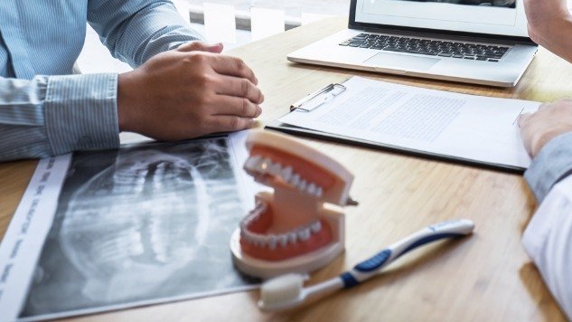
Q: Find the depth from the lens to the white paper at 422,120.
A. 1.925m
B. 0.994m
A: B
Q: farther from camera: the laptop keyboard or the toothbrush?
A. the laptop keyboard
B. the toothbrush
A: A
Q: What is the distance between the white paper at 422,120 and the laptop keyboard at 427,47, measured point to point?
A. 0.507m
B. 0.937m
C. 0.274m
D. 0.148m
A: C
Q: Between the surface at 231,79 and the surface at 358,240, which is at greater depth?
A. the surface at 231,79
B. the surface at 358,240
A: A
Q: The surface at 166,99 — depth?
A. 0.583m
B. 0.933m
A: B
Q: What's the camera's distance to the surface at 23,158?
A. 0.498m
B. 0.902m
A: B
